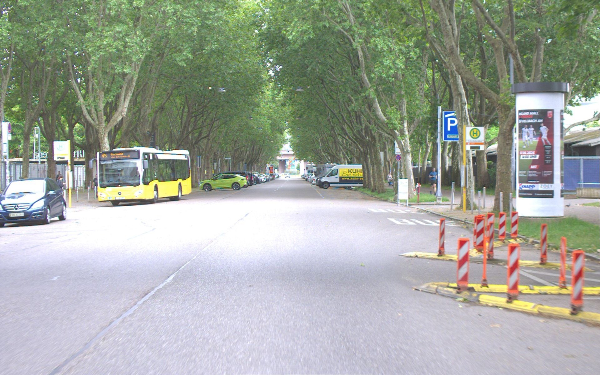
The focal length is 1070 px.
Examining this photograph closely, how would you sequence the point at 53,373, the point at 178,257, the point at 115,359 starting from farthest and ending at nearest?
1. the point at 178,257
2. the point at 115,359
3. the point at 53,373

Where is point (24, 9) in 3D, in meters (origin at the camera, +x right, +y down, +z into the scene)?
(-16.38, -10.35, 64.21)

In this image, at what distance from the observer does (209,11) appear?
7152cm

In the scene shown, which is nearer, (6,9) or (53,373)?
(53,373)

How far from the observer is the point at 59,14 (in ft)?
199

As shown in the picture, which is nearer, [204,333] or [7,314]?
[204,333]

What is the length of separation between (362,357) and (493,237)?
11.3m

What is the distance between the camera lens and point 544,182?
101ft

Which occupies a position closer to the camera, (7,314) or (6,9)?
(7,314)

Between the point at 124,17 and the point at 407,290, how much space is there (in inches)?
2237

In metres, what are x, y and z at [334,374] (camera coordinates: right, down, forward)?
(0.28, 1.45, 8.20)

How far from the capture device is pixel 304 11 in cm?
6267

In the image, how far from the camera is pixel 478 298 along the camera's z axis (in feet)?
42.9

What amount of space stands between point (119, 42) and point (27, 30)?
6.38 meters

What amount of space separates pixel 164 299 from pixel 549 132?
20.0 metres

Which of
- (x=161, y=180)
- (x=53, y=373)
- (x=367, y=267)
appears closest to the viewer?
(x=53, y=373)

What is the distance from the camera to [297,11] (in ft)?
216

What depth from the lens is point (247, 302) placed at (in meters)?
12.6

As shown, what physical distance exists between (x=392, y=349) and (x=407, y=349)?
14 centimetres

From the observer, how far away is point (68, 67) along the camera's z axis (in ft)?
246

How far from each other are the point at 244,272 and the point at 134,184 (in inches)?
1607

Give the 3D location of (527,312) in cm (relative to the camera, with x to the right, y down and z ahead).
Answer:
(258, 144, 1203)

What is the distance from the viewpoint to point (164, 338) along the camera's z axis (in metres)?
9.87
